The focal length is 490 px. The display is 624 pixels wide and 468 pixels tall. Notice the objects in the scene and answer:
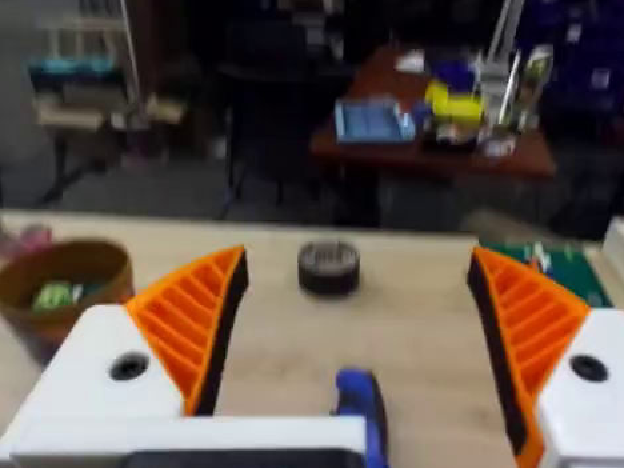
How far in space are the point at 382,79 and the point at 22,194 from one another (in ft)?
6.976

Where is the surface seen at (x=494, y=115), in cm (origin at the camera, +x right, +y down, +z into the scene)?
(60.8, -39.7, 158.7)

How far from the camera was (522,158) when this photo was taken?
1.354 meters

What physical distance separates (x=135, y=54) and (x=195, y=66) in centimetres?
52.1

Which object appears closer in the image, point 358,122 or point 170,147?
point 358,122

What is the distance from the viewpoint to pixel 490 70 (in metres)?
1.811

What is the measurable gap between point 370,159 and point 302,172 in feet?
2.605

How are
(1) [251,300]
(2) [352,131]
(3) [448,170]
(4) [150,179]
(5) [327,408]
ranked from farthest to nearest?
1. (4) [150,179]
2. (2) [352,131]
3. (3) [448,170]
4. (1) [251,300]
5. (5) [327,408]

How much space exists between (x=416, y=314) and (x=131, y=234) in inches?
18.71

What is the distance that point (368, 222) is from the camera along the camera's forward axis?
159.3cm

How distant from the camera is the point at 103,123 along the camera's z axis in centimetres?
339.1

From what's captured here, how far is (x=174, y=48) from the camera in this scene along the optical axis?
4115 mm

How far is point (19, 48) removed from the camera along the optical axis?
4.300 meters

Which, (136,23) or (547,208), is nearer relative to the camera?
(547,208)

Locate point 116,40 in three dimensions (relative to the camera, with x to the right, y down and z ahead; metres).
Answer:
(-1.535, -1.529, 3.941)

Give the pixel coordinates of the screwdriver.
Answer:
(360,410)

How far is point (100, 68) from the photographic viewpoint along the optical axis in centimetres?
379.5

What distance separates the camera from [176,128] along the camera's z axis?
3.512 metres
